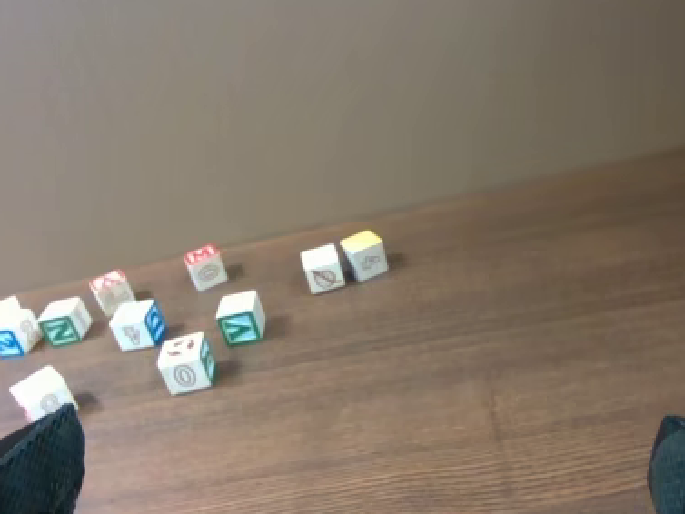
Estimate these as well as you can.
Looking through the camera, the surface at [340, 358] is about 0.427 meters away.
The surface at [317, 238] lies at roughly 0.613 meters from the camera.
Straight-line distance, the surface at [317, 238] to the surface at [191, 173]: 0.146 meters.
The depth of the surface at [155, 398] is 0.438 meters.
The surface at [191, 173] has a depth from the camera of 0.612 meters.
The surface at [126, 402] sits 0.442 meters from the camera.
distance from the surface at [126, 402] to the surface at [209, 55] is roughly 0.320 meters
